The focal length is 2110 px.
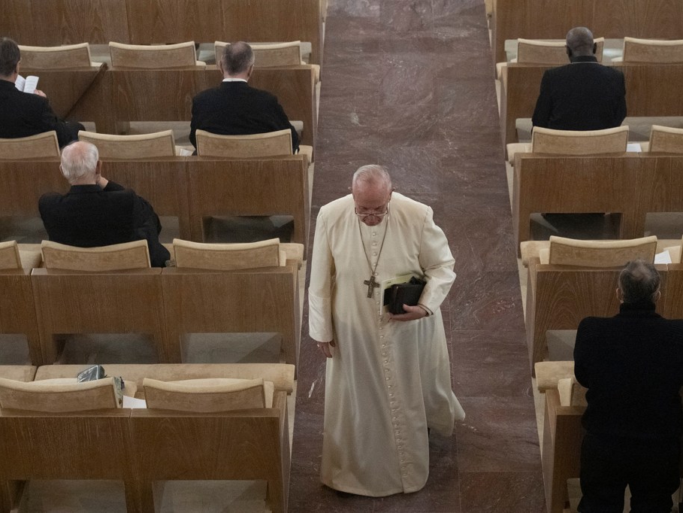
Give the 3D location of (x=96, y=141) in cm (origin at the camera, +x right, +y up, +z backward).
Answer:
(-136, 64, -1172)

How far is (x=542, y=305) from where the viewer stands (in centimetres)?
1000

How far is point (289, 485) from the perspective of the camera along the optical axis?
9195 mm

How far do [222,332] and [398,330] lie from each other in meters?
1.74

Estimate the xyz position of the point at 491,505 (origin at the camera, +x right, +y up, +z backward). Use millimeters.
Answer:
(632, -1050, -8939)

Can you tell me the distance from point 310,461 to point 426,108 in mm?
5693

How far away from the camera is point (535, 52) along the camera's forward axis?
13684mm

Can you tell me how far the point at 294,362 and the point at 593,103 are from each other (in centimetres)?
281

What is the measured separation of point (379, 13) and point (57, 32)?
9.34ft

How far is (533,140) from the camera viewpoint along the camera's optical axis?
11.6 metres

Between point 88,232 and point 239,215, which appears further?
point 239,215

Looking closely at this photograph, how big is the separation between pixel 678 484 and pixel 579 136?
3.86 meters

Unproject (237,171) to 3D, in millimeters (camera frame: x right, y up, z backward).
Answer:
(-571, 463, -11569)

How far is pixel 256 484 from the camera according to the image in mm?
9241

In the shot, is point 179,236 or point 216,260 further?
point 179,236

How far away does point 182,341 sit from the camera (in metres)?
10.2

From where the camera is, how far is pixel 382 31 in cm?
1691

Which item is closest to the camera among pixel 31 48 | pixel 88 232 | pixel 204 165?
pixel 88 232

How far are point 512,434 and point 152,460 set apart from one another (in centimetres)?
205

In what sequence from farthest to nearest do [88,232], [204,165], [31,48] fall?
1. [31,48]
2. [204,165]
3. [88,232]

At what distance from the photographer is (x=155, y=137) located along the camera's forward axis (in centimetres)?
1155

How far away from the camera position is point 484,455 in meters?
9.43

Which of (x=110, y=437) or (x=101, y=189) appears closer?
(x=110, y=437)
